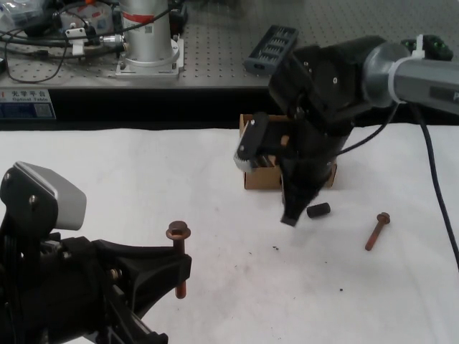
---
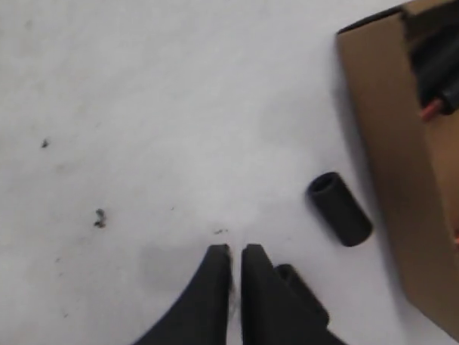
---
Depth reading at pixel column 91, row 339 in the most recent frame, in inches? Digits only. 7.2
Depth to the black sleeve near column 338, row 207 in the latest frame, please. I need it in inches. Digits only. 7.0
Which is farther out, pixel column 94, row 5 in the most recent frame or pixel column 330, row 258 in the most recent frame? pixel column 330, row 258 in the most recent frame
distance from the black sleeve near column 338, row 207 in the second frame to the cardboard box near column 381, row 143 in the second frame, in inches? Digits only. 1.4
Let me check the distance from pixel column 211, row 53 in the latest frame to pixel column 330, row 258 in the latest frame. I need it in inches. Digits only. 4.9
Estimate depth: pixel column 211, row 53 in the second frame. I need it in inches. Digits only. 6.5
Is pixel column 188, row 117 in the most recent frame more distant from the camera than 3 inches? yes
